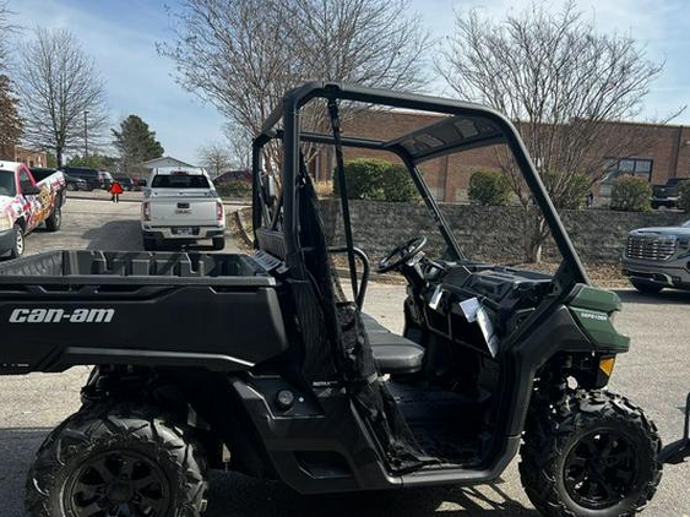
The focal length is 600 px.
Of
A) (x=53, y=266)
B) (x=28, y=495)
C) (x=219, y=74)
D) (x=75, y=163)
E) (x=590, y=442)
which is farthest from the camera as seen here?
(x=75, y=163)

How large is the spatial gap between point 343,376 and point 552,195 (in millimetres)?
12129

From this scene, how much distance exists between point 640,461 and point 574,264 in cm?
109

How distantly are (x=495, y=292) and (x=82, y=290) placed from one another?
2.16 meters

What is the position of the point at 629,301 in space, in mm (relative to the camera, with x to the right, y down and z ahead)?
(5079, 777, 10638)

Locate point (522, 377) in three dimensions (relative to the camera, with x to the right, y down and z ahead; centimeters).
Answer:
(87, 59, 293)

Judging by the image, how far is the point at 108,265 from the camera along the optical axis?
382 centimetres

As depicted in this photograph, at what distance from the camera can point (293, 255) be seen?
2666 mm

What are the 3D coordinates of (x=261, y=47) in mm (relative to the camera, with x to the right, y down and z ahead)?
(-1933, -4905, 13832)

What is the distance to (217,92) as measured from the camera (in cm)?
1451

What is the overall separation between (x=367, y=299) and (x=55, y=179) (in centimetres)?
984

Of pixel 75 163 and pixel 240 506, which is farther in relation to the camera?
pixel 75 163

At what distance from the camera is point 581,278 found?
2957mm

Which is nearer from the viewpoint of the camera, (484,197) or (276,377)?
(276,377)

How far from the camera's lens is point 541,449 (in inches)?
118

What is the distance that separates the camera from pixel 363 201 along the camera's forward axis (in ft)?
47.4

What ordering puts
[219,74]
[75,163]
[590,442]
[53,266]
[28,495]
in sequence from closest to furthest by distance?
[28,495] < [590,442] < [53,266] < [219,74] < [75,163]

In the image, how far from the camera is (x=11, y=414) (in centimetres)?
440

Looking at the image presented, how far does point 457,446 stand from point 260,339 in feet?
4.22

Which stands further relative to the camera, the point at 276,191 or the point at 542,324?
the point at 276,191

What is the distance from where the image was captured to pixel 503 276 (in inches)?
143

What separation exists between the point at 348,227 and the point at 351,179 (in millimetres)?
11868

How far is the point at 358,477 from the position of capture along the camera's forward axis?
275cm
